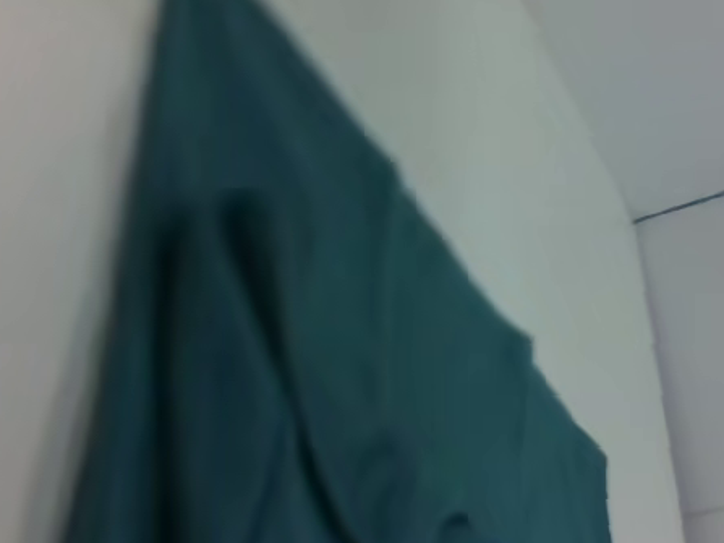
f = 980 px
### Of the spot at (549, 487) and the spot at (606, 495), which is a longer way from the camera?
The spot at (606, 495).

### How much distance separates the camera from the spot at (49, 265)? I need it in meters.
~0.273 m.

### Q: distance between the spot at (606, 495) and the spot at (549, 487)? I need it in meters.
~0.140 m.

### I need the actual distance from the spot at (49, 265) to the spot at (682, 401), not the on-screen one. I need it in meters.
~0.974 m.

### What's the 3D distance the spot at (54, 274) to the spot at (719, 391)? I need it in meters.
~0.975 m.

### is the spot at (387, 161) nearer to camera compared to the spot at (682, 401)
Yes.

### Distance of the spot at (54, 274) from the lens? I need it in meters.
~0.273 m.

